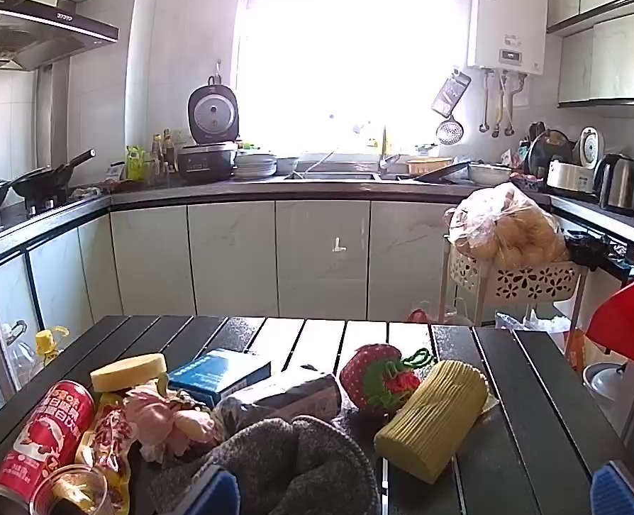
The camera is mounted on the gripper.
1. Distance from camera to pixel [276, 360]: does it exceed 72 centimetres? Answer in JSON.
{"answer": false}
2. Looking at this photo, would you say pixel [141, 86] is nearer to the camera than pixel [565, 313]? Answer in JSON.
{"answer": false}
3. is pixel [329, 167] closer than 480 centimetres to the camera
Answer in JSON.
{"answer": true}
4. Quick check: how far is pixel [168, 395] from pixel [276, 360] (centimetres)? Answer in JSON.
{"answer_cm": 19}
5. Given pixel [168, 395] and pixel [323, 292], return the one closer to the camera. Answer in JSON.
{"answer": "pixel [168, 395]"}
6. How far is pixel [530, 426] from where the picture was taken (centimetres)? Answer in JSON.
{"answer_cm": 36}
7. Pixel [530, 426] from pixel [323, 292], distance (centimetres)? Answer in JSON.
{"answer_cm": 153}
